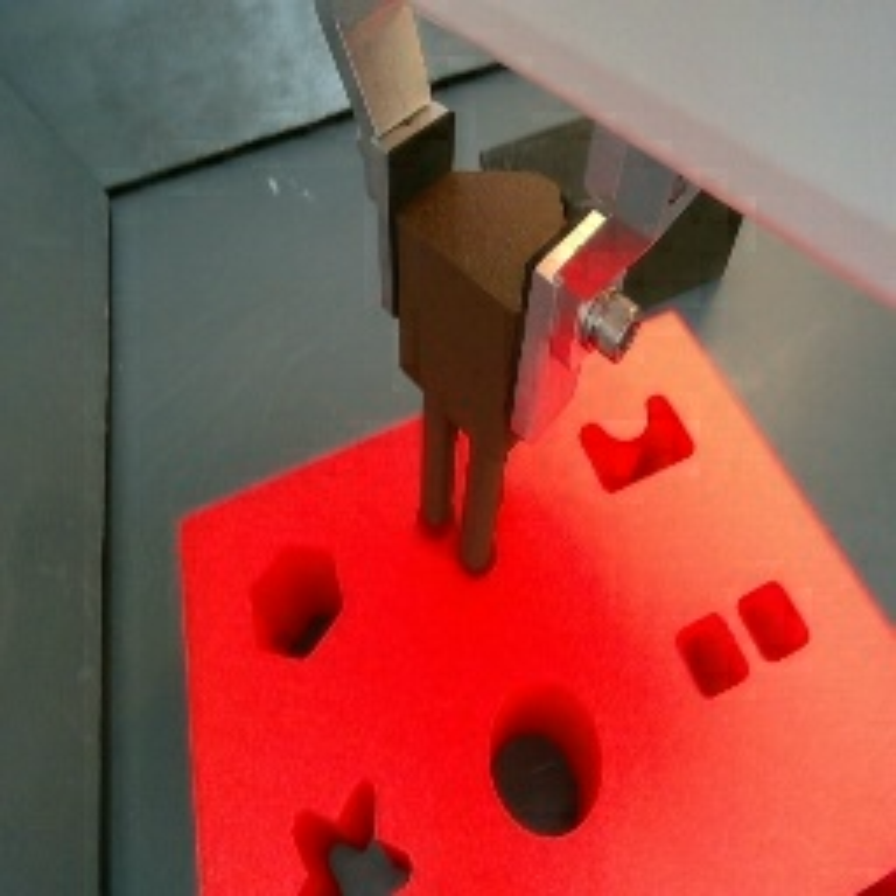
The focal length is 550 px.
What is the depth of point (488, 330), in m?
0.125
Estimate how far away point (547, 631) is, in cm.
18.8
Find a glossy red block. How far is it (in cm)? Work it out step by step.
Pixel: (659, 603)
Edges: (187, 605), (873, 605)
Size in pixels = 873 − 187 = 686 px
Actual size ≈ 24.1 cm
Depth = focal length × actual size / size in pixels = 550 × 24.1 / 686 = 19.3 cm
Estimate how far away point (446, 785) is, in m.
0.168
